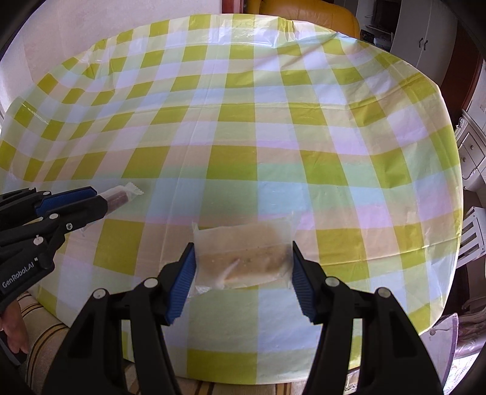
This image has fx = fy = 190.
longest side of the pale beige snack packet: 0.06 m.
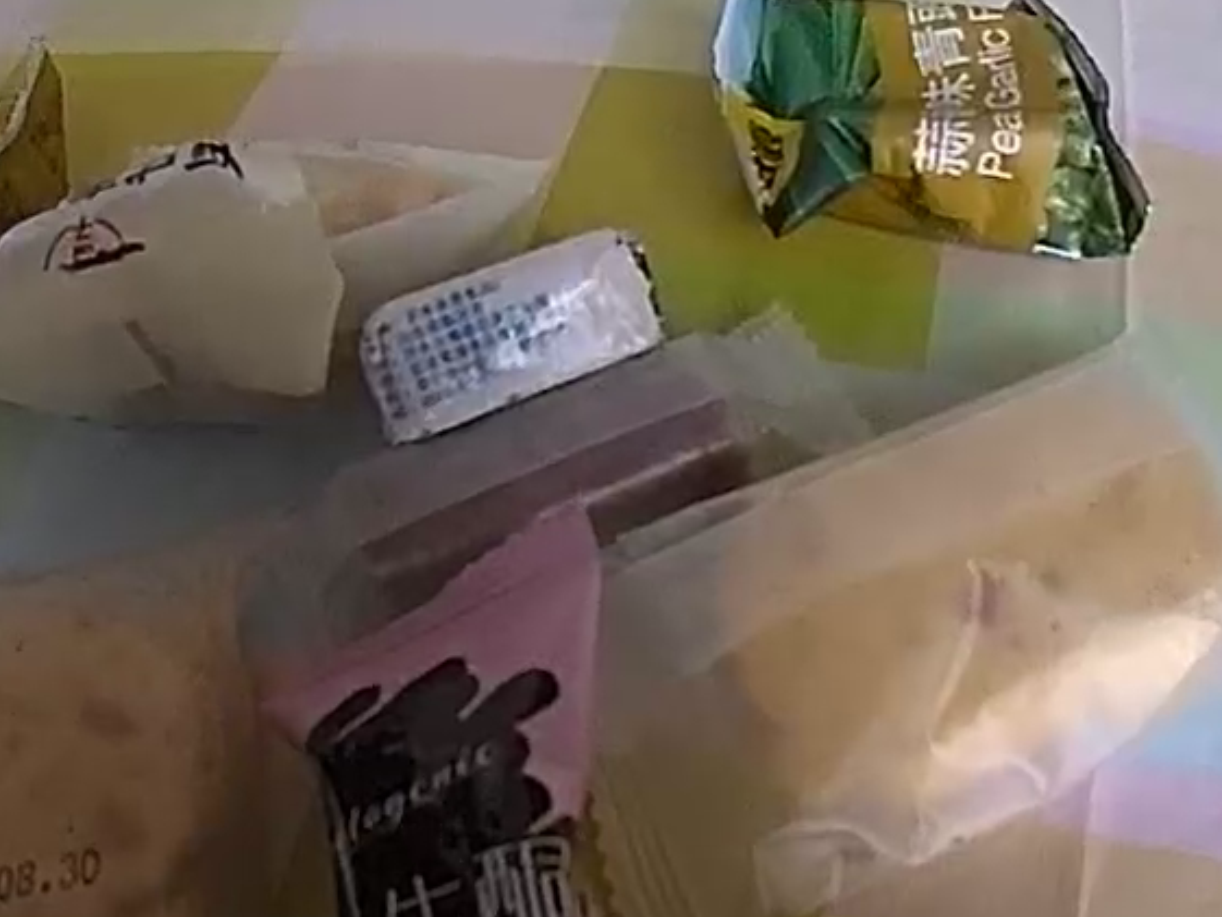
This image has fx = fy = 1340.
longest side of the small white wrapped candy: 0.03 m.
